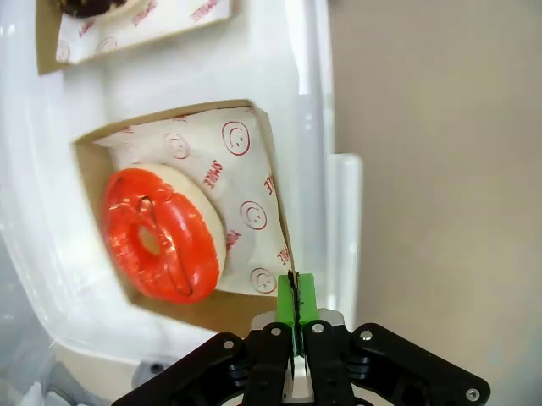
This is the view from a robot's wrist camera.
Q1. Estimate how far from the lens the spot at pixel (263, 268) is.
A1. approximately 18.0 cm

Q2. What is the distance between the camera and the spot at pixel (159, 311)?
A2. approximately 20.7 cm

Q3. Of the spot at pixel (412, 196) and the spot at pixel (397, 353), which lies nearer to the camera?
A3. the spot at pixel (397, 353)

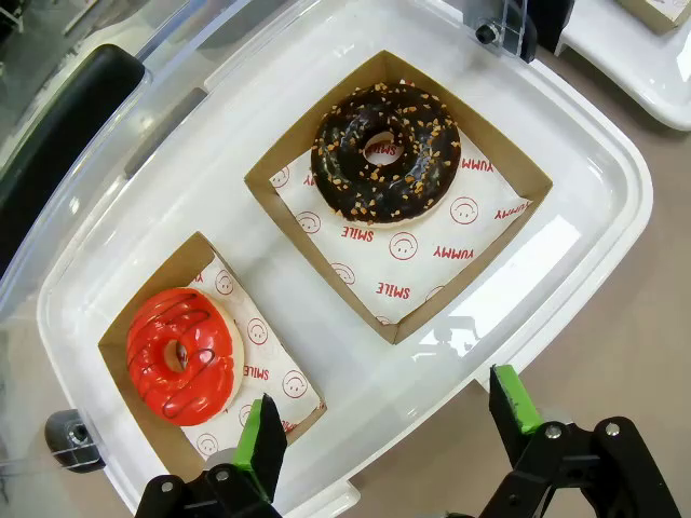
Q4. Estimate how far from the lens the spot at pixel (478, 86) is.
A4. approximately 24.0 cm

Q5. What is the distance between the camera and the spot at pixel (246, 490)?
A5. approximately 8.1 cm

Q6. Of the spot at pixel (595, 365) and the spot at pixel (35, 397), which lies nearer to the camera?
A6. the spot at pixel (595, 365)

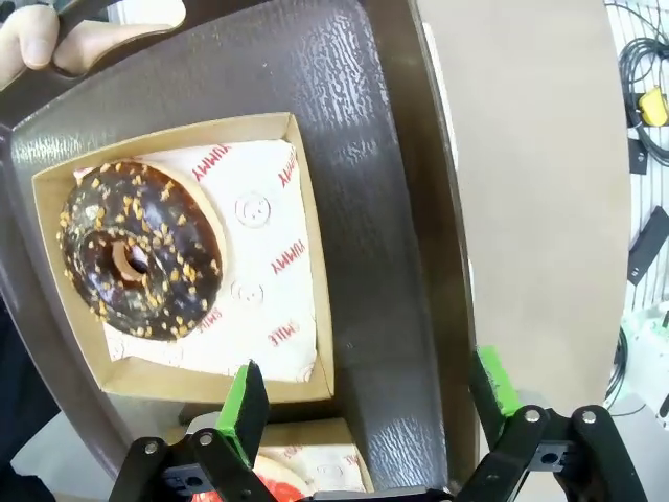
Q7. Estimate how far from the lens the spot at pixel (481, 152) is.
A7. approximately 37.7 cm

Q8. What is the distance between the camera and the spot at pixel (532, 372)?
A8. approximately 46.4 cm

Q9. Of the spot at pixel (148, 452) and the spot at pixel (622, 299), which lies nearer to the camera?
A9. the spot at pixel (148, 452)

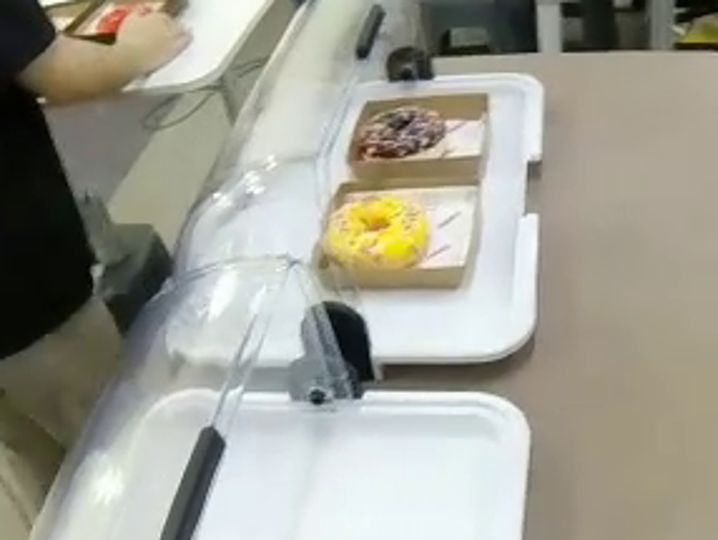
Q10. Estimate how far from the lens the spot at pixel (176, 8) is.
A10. approximately 145.1 cm

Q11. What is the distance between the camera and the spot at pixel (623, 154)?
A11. approximately 91.0 cm

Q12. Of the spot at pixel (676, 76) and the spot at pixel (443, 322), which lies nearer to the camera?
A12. the spot at pixel (443, 322)

